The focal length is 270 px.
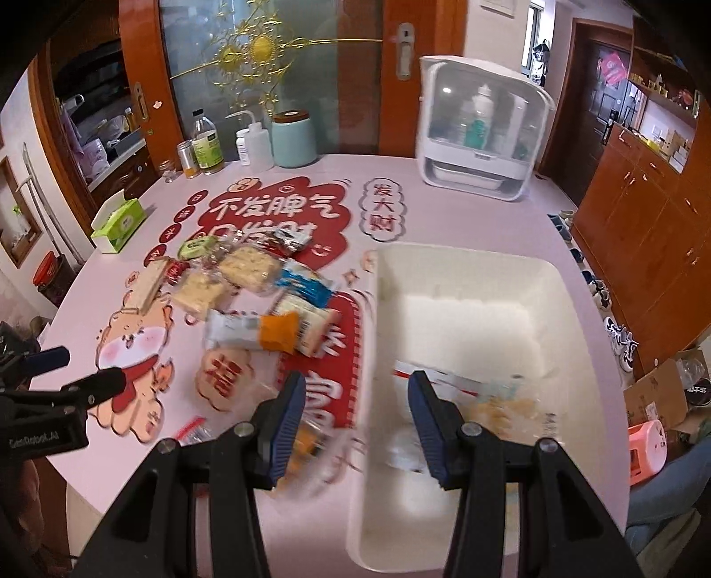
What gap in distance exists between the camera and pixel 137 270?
0.402 metres

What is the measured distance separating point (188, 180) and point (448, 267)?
732 millimetres

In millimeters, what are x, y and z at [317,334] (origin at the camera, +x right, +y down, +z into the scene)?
(-46, 33, 317)

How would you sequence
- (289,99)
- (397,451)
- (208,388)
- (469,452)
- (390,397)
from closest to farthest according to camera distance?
1. (469,452)
2. (397,451)
3. (390,397)
4. (208,388)
5. (289,99)

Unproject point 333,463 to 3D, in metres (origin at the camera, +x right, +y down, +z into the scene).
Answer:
(-0.020, 0.142, 0.216)

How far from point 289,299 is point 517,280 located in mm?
303

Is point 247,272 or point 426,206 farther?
point 426,206

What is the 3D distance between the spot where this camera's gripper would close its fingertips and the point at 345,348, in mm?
189

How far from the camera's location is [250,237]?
43.9 centimetres

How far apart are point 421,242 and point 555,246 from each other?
0.986 ft

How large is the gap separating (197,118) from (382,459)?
80.8cm

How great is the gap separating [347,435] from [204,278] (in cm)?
28.8

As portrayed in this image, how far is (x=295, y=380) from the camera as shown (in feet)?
0.357

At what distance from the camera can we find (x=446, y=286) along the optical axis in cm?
33.9

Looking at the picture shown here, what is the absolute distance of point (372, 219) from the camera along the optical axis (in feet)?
1.515

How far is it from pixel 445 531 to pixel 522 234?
0.508 m

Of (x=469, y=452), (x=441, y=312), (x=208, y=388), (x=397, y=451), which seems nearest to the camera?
(x=469, y=452)

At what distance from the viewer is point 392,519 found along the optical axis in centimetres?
20.1

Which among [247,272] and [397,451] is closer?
[397,451]

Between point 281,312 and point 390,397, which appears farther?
point 281,312

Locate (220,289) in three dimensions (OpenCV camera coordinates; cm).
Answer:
(-18.7, -2.3, 34.1)

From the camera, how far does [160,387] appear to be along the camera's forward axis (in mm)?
277

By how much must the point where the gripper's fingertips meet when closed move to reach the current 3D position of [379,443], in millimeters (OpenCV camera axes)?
(21, 90, 98)

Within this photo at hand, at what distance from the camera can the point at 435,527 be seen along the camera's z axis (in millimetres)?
191

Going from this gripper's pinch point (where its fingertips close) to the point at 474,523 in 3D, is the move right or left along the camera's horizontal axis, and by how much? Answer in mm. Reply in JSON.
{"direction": "right", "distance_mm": 26}

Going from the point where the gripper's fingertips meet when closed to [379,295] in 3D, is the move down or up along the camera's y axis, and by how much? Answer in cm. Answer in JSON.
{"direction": "up", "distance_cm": 5.0}

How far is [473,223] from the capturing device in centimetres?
46.2
